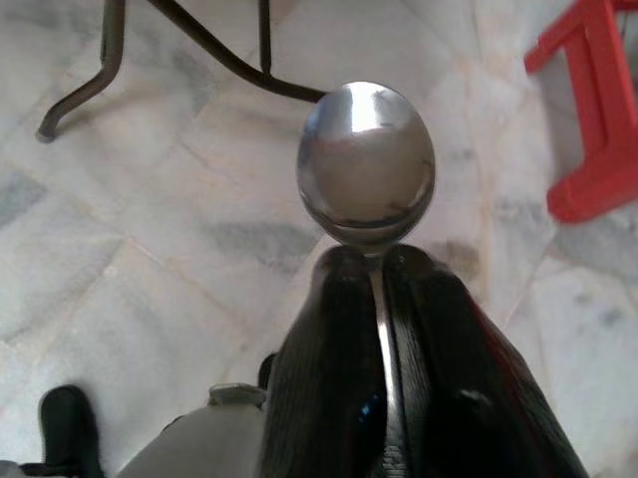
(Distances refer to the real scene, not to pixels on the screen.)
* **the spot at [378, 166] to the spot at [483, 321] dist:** 2.1 in
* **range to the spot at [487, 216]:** 28.7 in
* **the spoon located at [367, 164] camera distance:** 4.1 in
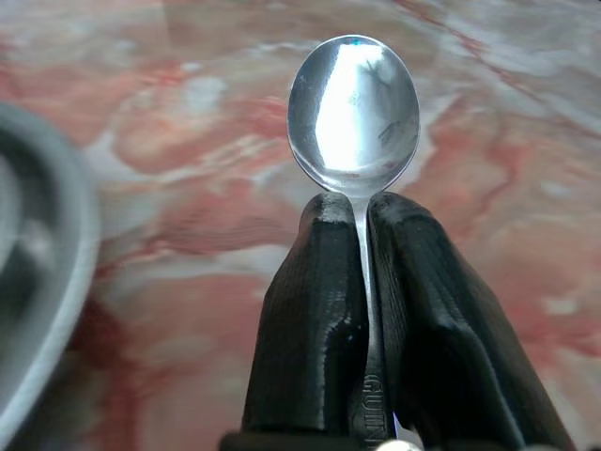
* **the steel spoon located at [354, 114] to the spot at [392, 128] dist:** 0.5 in
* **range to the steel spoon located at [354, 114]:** 4.6 in
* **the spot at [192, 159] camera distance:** 7.4 in
